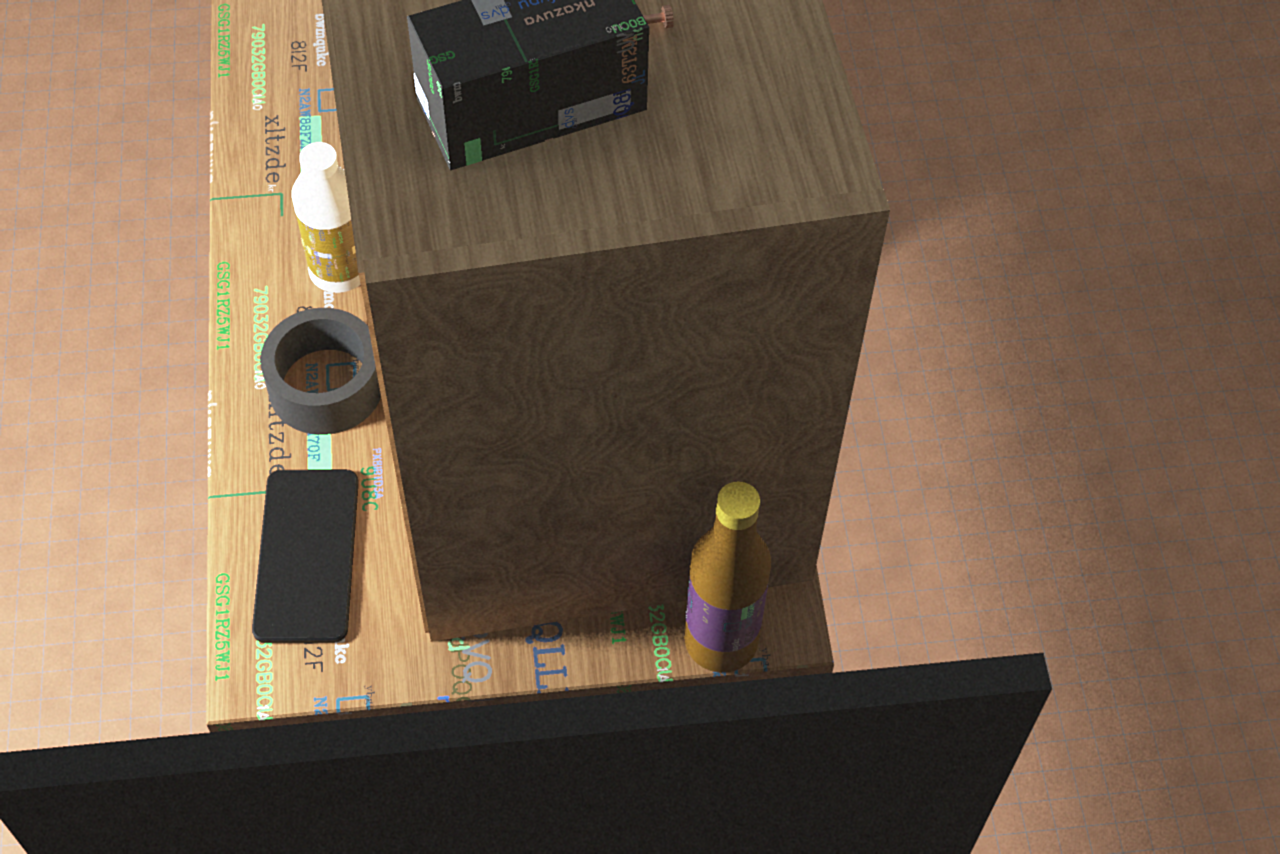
In terms of distance from the camera, by what margin does pixel (329, 425) exceed the box at (525, 71) in m? Tell me briefly.
Approximately 0.51 m.
I'm wondering how far the bottle at (325, 220) is from the phone at (306, 556). [m] Tell me briefly.
It comes to 0.29 m.
Is pixel (701, 567) in front of pixel (1176, 206), as seen from the camera? (Y/N)
Y
How far into the scene is the phone at (306, 556), counting from the camera in m? Tell me briefly.
About 1.58 m from the camera.
For my depth test, please say which of pixel (755, 699) and the bottle at (325, 220) is the farther object. Tell me briefly.
It's the bottle at (325, 220).
Need depth of pixel (791, 774) from the camera. [m] Tell me briefly.
About 1.01 m from the camera.
Which has the larger depth value, pixel (530, 495) or pixel (338, 505)? Tell me briefly.
Pixel (338, 505), I'd say.
